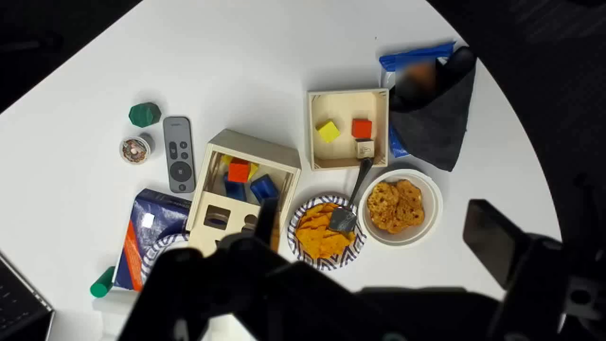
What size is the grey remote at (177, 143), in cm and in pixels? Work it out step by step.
Actual size ~ 14.0 cm
Edges: (175, 116), (182, 192)
Size in pixels = sqrt((182 - 175)**2 + (192 - 116)**2) = 76 px
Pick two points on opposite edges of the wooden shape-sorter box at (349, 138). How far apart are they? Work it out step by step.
Actual size ~ 13.8 cm
Edges: (347, 90), (351, 167)
Size in pixels = sqrt((351 - 347)**2 + (167 - 90)**2) = 77 px
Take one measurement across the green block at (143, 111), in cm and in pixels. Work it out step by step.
Actual size ~ 3.8 cm
Edges: (141, 103), (148, 125)
Size in pixels = sqrt((148 - 141)**2 + (125 - 103)**2) = 23 px
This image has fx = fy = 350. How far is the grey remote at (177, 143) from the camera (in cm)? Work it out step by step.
Depth = focal length * actual size / size in pixels = 350 * 14.0 / 76 = 64.5 cm
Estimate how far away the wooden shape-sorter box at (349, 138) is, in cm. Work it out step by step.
Depth = focal length * actual size / size in pixels = 350 * 13.8 / 77 = 62.7 cm
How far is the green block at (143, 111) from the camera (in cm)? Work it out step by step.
Depth = focal length * actual size / size in pixels = 350 * 3.8 / 23 = 57.8 cm
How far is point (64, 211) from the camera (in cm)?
65.0
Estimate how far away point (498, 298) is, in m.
0.746
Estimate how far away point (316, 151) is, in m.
0.643
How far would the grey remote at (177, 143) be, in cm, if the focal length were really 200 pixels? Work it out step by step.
Depth = focal length * actual size / size in pixels = 200 * 14.0 / 76 = 36.8 cm
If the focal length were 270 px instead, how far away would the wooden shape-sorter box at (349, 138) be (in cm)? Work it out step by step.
Depth = focal length * actual size / size in pixels = 270 * 13.8 / 77 = 48.4 cm
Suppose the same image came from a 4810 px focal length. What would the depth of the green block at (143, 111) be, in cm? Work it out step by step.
Depth = focal length * actual size / size in pixels = 4810 * 3.8 / 23 = 794.7 cm
